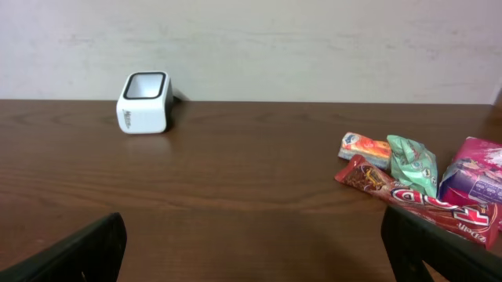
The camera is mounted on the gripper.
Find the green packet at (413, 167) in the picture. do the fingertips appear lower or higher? lower
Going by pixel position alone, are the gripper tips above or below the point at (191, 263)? above
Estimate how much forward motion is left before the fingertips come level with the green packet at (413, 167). 0.221 m
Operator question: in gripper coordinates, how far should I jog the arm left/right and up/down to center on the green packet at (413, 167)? 0.219 m to the right, 0.102 m down
